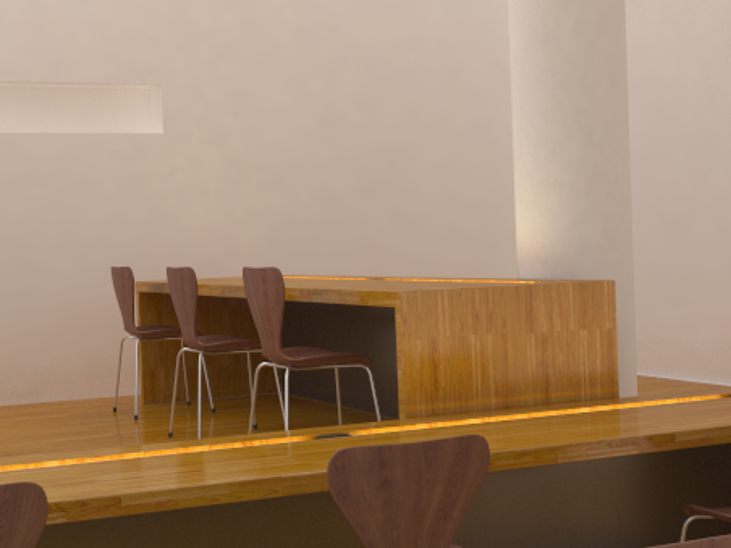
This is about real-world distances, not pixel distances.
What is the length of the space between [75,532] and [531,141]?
2181mm

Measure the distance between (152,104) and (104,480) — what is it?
4798mm

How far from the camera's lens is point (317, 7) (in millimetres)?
8086

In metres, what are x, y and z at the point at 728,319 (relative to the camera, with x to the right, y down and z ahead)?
(1.77, 0.22, 6.87)

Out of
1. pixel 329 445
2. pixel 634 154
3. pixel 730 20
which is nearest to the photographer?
pixel 329 445

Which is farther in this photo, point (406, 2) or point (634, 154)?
point (406, 2)

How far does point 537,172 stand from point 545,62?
1.28 feet

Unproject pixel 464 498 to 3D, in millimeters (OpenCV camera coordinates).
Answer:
(223, 502, 3191)

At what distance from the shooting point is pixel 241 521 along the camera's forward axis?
404 centimetres

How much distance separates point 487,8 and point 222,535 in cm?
517

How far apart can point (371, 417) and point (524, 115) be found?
5.62ft

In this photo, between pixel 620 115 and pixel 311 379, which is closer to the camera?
pixel 620 115

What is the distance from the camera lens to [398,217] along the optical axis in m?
8.28

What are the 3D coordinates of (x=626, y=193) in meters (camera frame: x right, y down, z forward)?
(0.94, -0.29, 5.13)

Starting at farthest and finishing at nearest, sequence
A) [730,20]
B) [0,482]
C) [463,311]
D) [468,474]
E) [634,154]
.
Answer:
[634,154] > [730,20] > [463,311] > [0,482] > [468,474]

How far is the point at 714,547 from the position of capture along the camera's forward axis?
6.52ft

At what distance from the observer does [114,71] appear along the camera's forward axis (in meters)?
7.64

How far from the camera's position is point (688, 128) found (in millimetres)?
7117

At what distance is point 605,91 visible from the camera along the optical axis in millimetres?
5055

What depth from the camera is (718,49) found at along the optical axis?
6.86 metres

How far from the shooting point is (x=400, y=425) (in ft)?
13.5

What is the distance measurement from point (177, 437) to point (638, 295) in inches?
113
